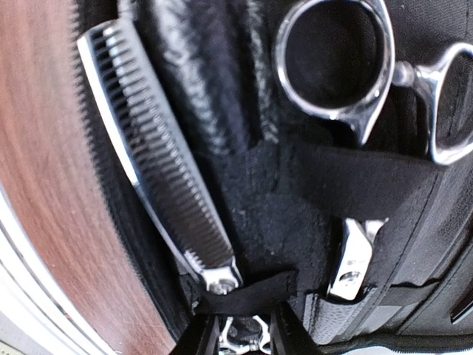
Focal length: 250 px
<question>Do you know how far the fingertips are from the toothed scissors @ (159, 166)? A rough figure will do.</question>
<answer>approx. 3 in</answer>
